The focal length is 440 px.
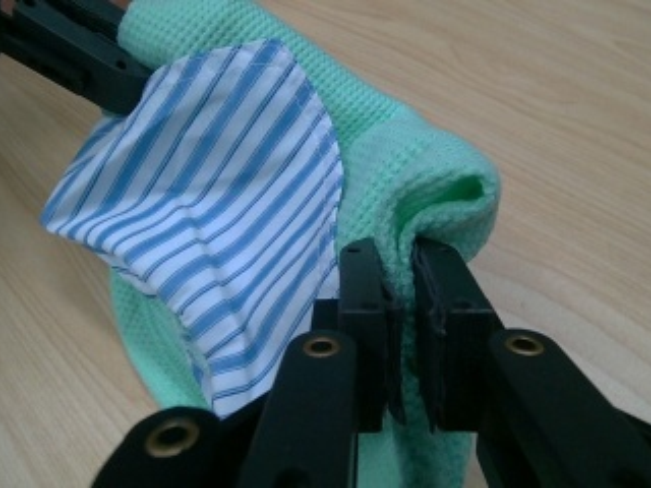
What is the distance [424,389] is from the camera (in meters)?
0.082

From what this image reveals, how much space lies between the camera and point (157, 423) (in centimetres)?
5.7

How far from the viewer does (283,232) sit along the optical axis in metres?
0.128

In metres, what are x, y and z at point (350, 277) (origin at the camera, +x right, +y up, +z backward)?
(0.005, -0.006, -0.085)

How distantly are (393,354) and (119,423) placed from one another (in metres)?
0.120

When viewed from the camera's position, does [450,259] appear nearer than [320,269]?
Yes

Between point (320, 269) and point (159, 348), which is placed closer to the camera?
point (320, 269)

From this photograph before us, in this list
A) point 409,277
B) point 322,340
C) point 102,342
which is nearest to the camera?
point 322,340

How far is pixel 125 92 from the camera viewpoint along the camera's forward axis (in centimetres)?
13.7

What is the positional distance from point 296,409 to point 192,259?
7.9cm

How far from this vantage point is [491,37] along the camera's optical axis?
9.93 inches

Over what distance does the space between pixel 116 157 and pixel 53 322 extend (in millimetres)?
87

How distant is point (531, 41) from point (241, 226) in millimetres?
214

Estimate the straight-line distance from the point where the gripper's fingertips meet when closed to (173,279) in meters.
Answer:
0.058

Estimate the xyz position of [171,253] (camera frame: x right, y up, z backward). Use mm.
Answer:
(-43, -3, -127)

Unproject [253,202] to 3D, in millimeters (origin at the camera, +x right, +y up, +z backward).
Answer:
(-22, 13, -138)

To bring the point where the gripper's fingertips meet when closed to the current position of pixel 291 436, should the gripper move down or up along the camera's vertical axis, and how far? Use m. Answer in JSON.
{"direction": "down", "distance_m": 0.016}

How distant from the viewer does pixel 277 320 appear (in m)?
0.115

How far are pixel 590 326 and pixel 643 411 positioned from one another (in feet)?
0.104

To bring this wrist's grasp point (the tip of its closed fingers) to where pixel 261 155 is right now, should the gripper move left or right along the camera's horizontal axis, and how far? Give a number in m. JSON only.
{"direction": "left", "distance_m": 0.036}

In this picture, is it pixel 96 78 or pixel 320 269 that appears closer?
pixel 320 269

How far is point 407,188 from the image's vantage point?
0.095m

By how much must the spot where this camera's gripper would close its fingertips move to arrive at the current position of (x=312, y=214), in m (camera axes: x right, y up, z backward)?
(-0.020, 0.015, -0.012)

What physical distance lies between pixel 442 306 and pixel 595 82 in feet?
0.712

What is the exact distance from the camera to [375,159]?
0.368 ft

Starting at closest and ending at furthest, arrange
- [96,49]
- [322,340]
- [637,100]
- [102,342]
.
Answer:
[322,340] < [96,49] < [102,342] < [637,100]

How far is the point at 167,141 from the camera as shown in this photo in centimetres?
13.4
